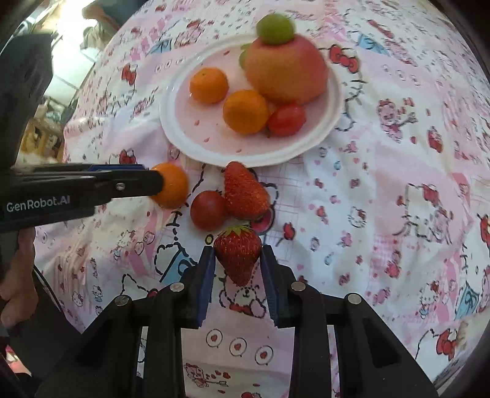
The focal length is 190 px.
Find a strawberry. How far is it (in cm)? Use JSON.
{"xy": [237, 246], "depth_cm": 11.6}
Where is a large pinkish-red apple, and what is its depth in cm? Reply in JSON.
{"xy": [290, 72], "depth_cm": 12.1}
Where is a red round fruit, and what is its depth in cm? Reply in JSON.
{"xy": [288, 119], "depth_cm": 15.1}
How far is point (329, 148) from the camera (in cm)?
15.2
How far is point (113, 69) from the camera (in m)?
0.23
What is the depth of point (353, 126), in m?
0.14
